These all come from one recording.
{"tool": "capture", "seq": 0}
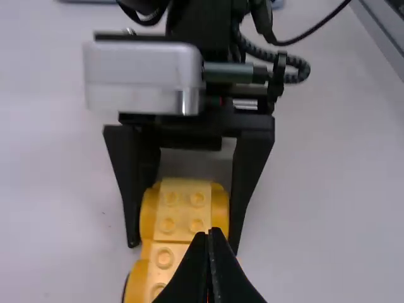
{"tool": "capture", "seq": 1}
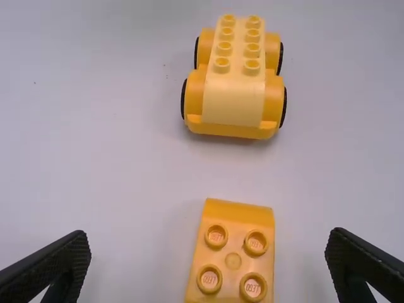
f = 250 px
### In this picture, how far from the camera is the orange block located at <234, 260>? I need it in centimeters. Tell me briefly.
About 9.5 centimetres from the camera.

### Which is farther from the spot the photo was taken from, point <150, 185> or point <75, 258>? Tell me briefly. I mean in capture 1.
The farther one is point <150, 185>.

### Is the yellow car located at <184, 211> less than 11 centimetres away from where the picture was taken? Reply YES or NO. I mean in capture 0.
NO

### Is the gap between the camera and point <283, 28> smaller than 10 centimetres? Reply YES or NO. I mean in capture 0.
NO

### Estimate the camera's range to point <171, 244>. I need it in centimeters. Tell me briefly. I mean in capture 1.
The camera is 12.0 centimetres from point <171, 244>.

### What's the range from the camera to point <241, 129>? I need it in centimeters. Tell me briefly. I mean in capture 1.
Around 13.8 centimetres.

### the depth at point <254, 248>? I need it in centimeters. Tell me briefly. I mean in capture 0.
Maybe 17.2 centimetres.

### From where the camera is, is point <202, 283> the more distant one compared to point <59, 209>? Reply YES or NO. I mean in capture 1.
NO

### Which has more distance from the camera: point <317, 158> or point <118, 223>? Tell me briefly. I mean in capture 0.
It would be point <317, 158>.

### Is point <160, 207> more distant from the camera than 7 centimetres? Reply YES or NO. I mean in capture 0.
YES

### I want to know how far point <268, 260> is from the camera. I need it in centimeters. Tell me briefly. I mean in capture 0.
16.7 centimetres.

